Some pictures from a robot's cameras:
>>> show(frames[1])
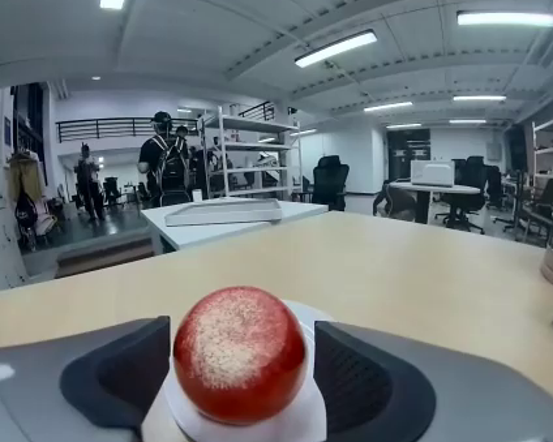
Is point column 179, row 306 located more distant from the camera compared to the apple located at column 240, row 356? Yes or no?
yes
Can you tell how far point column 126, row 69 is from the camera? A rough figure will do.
1.9 m
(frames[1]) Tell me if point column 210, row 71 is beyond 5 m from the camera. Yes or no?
no
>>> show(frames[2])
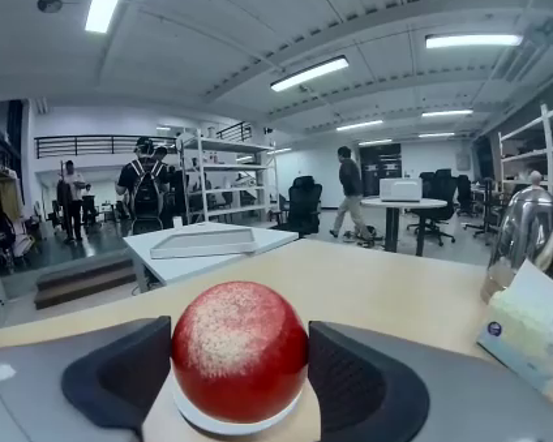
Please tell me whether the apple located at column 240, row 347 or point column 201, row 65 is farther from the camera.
point column 201, row 65
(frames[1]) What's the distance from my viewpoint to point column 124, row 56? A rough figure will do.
1.8 m
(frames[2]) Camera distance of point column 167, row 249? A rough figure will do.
0.6 m
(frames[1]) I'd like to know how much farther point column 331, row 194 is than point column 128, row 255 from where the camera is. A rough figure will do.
0.6 m
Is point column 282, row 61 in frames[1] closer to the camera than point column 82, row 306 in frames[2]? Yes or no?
no
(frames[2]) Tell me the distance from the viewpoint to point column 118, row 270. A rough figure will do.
1.9 m
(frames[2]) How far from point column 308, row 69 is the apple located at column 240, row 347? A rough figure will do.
3.0 m
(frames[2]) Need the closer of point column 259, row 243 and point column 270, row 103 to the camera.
point column 259, row 243
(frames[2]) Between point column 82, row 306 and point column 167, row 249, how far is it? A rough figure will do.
1.8 m
